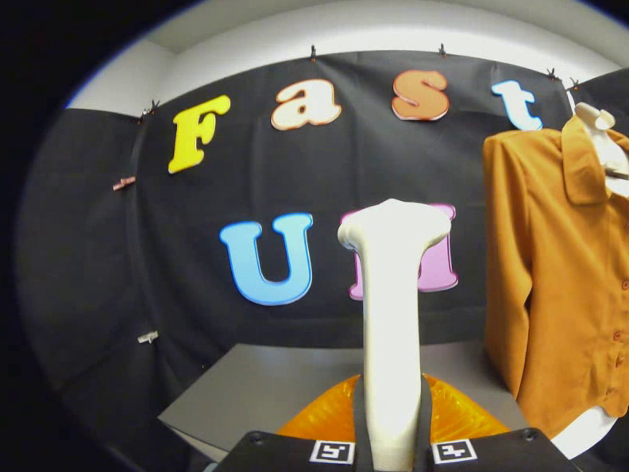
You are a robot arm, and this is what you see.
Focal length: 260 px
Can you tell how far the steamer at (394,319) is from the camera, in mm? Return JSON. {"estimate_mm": 118}
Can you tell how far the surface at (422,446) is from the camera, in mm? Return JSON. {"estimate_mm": 53}
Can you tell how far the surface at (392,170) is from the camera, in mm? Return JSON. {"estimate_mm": 770}
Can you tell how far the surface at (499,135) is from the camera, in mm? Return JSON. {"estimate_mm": 263}
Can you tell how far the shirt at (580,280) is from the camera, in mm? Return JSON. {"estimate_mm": 193}
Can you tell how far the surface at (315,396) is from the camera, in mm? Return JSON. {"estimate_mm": 326}
